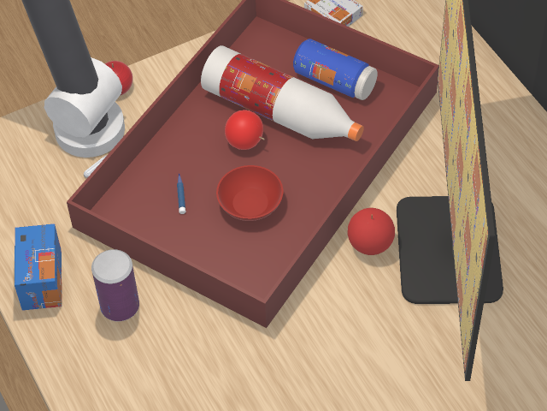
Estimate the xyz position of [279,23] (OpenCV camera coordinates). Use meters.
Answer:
(0.011, -0.352, 2.727)

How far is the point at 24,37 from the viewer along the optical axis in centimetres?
383.3

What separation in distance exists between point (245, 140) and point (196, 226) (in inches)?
7.15

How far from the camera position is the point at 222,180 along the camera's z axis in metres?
2.466

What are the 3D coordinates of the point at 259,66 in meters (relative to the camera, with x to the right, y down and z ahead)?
(-0.026, -0.252, 2.556)

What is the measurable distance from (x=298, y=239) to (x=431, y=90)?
15.68 inches

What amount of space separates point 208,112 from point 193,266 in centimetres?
40.0

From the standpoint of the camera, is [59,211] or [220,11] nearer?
[59,211]

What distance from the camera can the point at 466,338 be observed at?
2.124 metres

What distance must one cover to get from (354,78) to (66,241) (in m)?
0.600

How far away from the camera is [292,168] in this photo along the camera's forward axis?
8.274ft

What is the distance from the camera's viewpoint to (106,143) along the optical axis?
2.534 m

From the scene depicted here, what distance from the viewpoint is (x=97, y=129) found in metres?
2.536

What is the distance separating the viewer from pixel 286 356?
7.521 ft

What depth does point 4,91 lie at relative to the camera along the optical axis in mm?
3718

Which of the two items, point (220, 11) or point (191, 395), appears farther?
point (220, 11)

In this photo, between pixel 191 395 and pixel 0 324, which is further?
pixel 0 324

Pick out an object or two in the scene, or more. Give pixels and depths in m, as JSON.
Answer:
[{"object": "jar", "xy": [334, 69], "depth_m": 2.579}, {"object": "marker", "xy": [180, 195], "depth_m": 2.477}]
